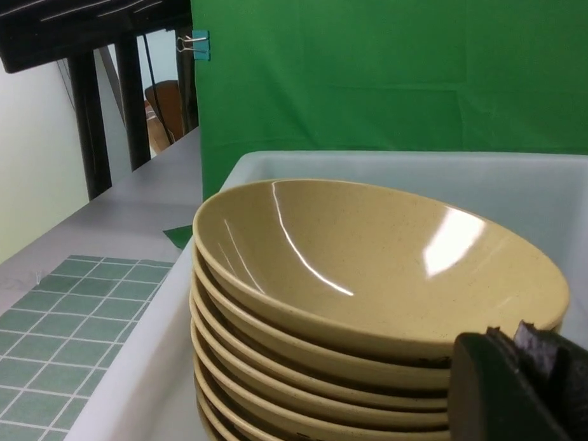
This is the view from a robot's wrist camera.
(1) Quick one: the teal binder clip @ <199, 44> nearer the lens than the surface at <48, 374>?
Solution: No.
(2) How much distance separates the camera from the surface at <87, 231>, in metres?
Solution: 0.755 m.
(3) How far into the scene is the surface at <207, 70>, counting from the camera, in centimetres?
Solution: 64.1 cm.
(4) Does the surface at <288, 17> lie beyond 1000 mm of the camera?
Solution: No.
